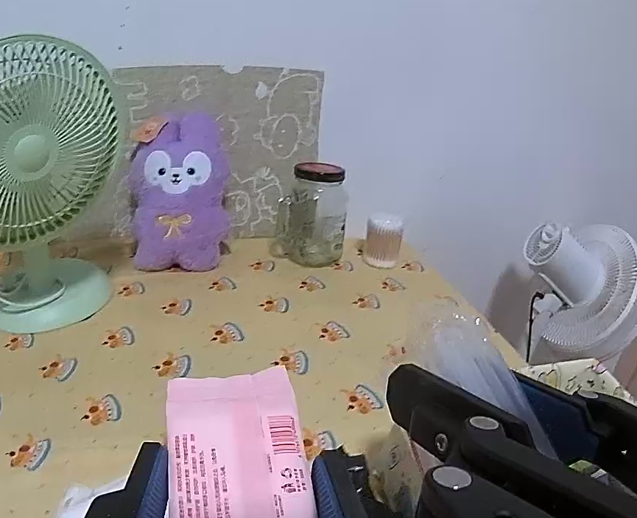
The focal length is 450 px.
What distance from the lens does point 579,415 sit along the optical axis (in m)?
0.10

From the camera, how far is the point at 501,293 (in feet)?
3.16

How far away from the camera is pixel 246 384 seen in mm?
127

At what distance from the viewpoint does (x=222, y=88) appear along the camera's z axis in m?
0.64

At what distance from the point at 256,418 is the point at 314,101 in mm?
640

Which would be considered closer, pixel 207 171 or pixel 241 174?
pixel 207 171

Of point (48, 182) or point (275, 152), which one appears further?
point (275, 152)

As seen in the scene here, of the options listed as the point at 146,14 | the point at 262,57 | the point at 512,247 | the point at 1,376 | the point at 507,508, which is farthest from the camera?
the point at 512,247

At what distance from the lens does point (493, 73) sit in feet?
2.46

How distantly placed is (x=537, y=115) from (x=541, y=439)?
874 millimetres

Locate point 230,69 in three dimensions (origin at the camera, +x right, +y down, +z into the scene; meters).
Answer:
(-0.118, -0.287, 0.629)

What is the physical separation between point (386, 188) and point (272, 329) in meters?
0.39

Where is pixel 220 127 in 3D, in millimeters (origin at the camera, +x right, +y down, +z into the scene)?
(-140, -203, 659)

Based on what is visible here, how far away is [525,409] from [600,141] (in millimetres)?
1029

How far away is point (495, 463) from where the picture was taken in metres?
0.08

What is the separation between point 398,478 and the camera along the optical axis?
10.79 inches

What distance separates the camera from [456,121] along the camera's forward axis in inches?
30.22
